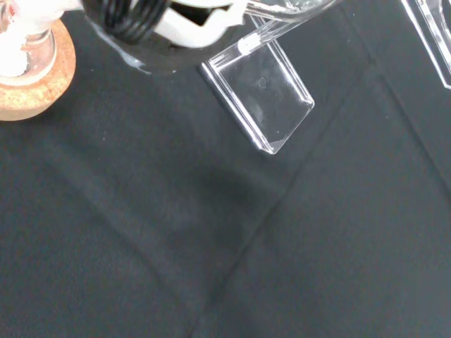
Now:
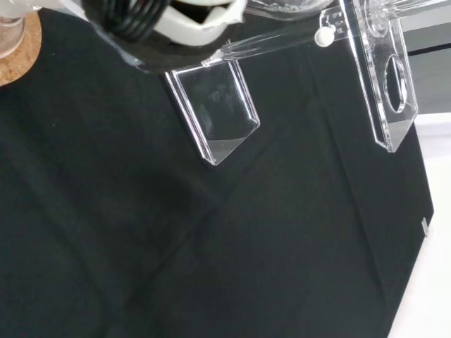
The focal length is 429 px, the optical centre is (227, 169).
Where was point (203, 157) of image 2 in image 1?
[259, 148]
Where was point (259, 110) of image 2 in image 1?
[311, 89]
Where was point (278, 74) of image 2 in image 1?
[325, 49]
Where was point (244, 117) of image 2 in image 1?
[296, 100]
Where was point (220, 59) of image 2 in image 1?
[258, 43]
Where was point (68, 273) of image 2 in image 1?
[142, 283]
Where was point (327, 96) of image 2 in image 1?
[384, 62]
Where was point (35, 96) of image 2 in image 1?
[81, 113]
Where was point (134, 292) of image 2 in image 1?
[212, 295]
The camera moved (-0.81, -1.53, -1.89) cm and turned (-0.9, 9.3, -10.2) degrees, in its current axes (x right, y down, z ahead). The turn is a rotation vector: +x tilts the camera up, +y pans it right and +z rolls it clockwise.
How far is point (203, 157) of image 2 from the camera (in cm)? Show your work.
In image 1: (259, 148)
Lens distortion: small
Corrected for the turn = (259, 148) rotated by (0.9, -9.3, 10.2) degrees = (193, 141)
Disparity in y = 141 - 157 = -16 px
Pixels from centre = 141 - 169 = -28 px
Depth = (focal length * move down - pixels from centre * move ahead) / disparity = (429 * (-1.53) - (-28) * (-1.89)) / (-16) = (-656.37 - 52.92) / (-16) = -709.29 / (-16) = 44.3 cm
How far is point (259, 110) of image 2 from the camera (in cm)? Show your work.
In image 1: (311, 89)
Lens distortion: small
Corrected for the turn = (311, 89) rotated by (0.9, -9.3, 10.2) degrees = (254, 94)
Disparity in y = 94 - 110 = -16 px
Pixels from centre = 94 - 169 = -75 px
Depth = (focal length * move down - pixels from centre * move ahead) / disparity = (429 * (-1.53) - (-75) * (-1.89)) / (-16) = (-656.37 - 141.75) / (-16) = -798.12 / (-16) = 49.9 cm
